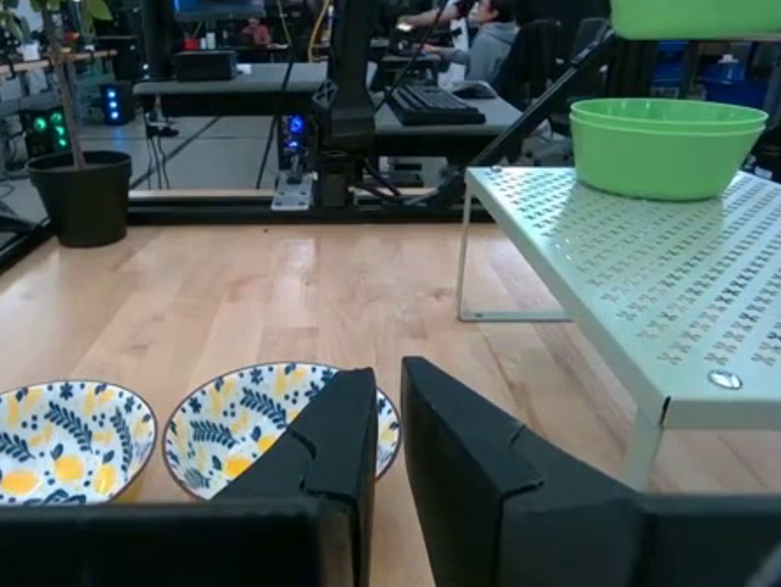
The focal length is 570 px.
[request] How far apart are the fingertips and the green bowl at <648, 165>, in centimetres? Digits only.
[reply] 32.5
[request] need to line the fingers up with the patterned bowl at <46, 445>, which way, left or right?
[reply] left
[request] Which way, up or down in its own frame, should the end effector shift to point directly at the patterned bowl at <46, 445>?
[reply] down
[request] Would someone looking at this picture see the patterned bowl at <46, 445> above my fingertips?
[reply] no
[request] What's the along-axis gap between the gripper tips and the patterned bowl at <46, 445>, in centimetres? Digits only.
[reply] 17.1
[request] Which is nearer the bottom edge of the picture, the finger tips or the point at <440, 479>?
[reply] the point at <440, 479>
